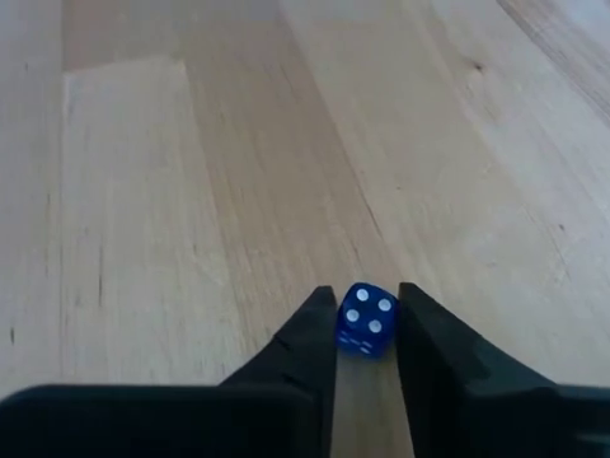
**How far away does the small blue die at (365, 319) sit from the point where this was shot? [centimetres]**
10.1

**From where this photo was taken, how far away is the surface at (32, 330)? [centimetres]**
11.4

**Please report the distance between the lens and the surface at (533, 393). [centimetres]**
4.1

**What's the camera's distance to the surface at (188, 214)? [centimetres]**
13.2

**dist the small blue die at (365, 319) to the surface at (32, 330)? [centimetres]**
9.1

